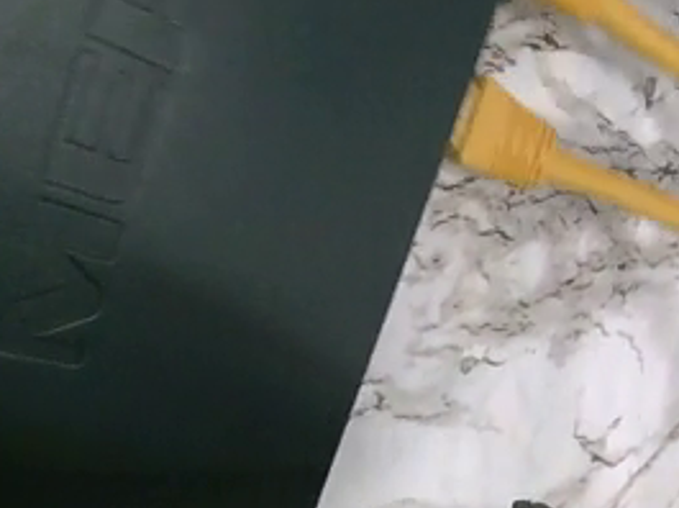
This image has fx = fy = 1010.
From the surface at (590, 178) to the surface at (672, 132) it is 52mm.
The estimated depth of the surface at (590, 178) from the camera is 183mm.
The surface at (283, 129) lies at roughly 111mm from the camera.
